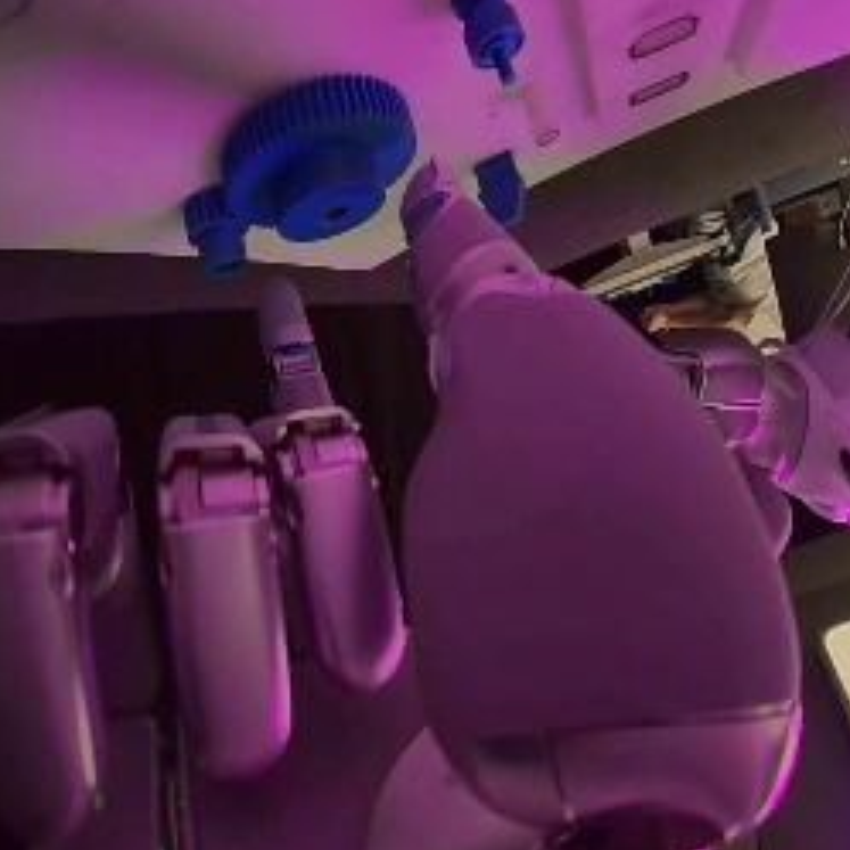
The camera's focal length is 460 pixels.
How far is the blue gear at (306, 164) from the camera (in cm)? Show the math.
True span ~ 5.8 cm
Endpoints: (229, 203), (409, 113)
Apparent span = sqrt((409 - 229)**2 + (203 - 113)**2) = 201 px
Distance = focal length * true span / apparent span = 460 * 5.8 / 201 = 13.3 cm
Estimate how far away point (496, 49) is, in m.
0.10
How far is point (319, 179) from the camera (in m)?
0.12
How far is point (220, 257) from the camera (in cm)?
14.4
